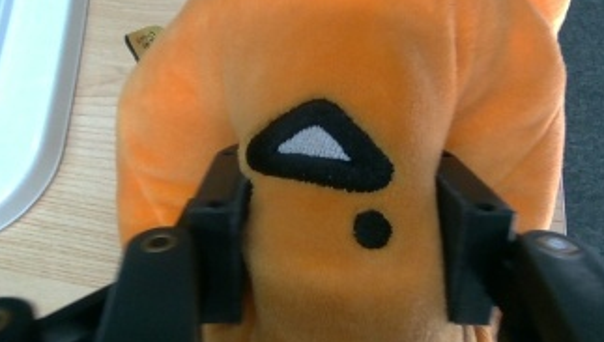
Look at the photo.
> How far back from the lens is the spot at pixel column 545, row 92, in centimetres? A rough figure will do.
10
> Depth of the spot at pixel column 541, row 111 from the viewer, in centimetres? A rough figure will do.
10
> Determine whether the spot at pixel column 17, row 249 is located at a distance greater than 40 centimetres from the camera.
No
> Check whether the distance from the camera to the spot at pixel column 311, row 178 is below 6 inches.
Yes
